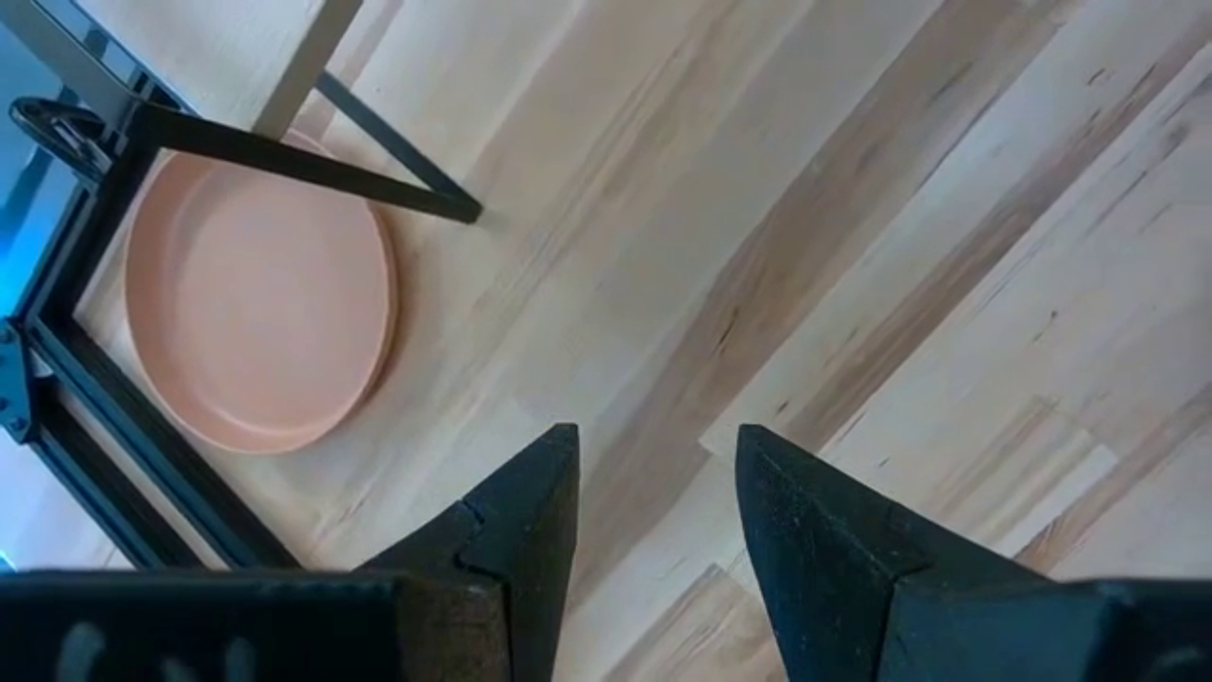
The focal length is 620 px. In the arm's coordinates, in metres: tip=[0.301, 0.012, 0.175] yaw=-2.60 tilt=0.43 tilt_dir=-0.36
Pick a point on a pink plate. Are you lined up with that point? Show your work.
Pink plate: at (258, 254)
Going straight down, the gripper lands at: (742, 380)
Error right in the image ≈ -0.278 m
Error up in the image ≈ 0.071 m
Image right, in the arm's axes = (cos(yaw), sin(yaw)) = (cos(-2.60), sin(-2.60)) = (-0.857, -0.516)
Image up, in the arm's axes = (-sin(yaw), cos(yaw)) = (0.516, -0.857)
Move = error right * image right + error up * image up = -0.278 * (-0.857, -0.516) + 0.071 * (0.516, -0.857) = (0.275, 0.083) m
New position = tip + move = (0.301, 0.012) + (0.275, 0.083) = (0.576, 0.095) m
Length of the move = sqrt(0.275^2 + 0.083^2) = 0.287 m
Lined up (within 0.02 m)? 0.287 >= 0.02, so no
